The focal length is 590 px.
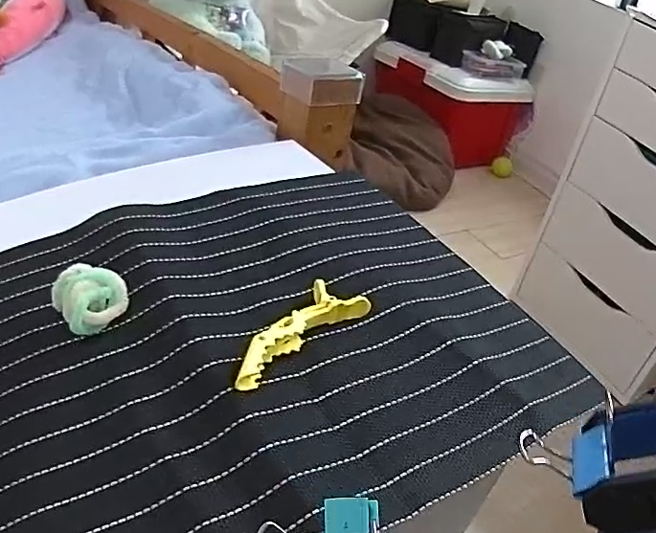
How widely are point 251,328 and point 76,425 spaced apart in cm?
11.5

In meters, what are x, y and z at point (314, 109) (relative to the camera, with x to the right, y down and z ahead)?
(-0.015, -0.160, 0.581)

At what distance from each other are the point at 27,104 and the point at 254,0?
81.4cm

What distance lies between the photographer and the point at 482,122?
166.7 centimetres

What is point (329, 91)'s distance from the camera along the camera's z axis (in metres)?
0.578

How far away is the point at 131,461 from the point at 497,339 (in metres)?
0.231

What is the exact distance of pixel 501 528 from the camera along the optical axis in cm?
78.0

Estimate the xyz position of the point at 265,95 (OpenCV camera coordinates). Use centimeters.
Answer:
(-7.3, -20.3, 67.0)

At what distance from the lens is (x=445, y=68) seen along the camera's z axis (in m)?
1.609

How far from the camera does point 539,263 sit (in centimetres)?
117.3

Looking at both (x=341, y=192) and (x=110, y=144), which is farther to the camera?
(x=110, y=144)

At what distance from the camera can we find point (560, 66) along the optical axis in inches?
63.79

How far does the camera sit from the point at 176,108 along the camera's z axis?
688 millimetres

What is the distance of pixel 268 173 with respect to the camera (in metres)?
0.502

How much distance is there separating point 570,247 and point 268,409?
3.150 ft

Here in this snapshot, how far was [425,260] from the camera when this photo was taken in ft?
1.388

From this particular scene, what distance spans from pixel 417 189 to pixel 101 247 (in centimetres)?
118.0

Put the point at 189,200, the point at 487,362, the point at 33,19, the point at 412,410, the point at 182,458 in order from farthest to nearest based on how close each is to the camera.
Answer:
the point at 33,19 → the point at 189,200 → the point at 487,362 → the point at 412,410 → the point at 182,458

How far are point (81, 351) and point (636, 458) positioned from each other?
0.275 meters

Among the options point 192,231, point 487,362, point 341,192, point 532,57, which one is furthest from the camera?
point 532,57

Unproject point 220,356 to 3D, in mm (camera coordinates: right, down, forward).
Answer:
(-58, 47, 311)

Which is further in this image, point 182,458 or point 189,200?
point 189,200
